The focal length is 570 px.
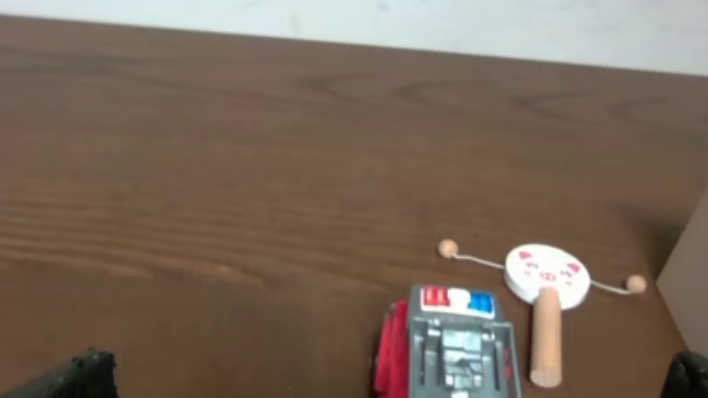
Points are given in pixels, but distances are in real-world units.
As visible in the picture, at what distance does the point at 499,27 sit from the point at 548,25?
51 millimetres

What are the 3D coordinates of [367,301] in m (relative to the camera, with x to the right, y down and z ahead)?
(0.008, 0.058, 0.323)

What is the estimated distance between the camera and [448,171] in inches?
16.89

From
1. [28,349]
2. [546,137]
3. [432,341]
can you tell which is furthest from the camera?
[546,137]

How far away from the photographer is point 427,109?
0.50m

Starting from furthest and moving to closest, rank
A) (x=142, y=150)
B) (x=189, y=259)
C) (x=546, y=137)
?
(x=546, y=137) → (x=142, y=150) → (x=189, y=259)

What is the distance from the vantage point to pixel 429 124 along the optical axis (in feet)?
1.58

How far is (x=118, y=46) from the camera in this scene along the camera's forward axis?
56.2cm

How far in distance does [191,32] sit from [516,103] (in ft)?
1.12

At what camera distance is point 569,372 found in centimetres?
29.3

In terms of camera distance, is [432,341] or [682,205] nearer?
[432,341]

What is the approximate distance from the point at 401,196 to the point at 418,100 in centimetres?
14.5

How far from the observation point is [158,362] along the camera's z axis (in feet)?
0.94

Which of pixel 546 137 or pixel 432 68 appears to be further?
pixel 432 68

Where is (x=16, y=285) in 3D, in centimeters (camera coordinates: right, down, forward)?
(-18.3, 4.7, 31.8)

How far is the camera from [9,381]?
0.894 ft

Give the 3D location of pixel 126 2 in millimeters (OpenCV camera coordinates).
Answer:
(-233, -203, 589)

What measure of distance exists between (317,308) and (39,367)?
0.450 feet

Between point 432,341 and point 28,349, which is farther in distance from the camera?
point 28,349

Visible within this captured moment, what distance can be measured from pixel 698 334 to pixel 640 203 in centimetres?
13.7

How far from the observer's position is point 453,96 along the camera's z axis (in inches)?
20.67

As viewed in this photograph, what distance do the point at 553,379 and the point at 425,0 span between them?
1.355 feet

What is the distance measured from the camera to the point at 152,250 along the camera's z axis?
1.131ft
